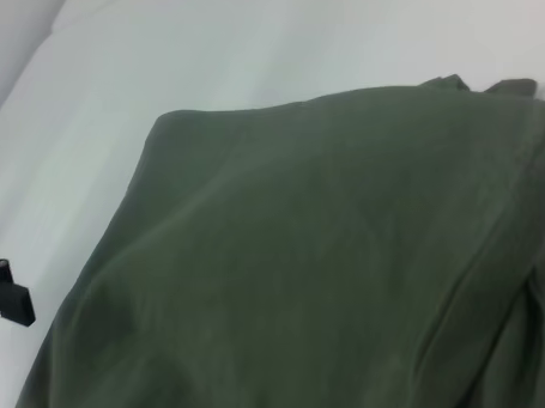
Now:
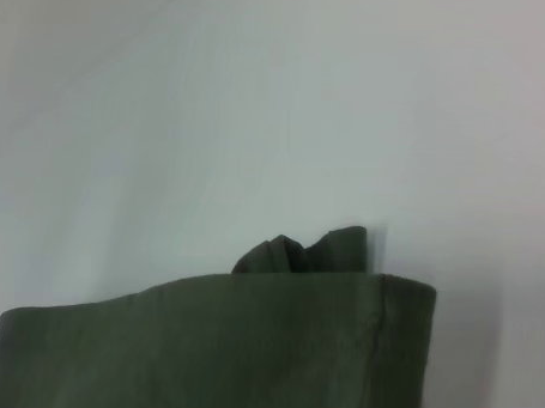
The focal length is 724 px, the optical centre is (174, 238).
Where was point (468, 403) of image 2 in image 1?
out of view
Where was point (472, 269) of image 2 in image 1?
out of view
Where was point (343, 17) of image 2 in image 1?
out of view
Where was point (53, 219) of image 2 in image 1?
[205, 51]
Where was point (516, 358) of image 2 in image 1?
out of view
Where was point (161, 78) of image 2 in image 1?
out of view
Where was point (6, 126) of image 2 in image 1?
out of view
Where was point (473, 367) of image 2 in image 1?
out of view
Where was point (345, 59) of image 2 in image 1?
out of view
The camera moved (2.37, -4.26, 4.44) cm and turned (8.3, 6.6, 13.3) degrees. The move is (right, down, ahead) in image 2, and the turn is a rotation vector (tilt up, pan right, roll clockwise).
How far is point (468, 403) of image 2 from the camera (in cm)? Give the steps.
Match in image 1: out of view, so can't triangulate
Depth ≈ 21.4 cm
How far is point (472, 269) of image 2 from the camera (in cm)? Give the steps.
Match in image 1: out of view, so can't triangulate
Depth ≈ 23.3 cm
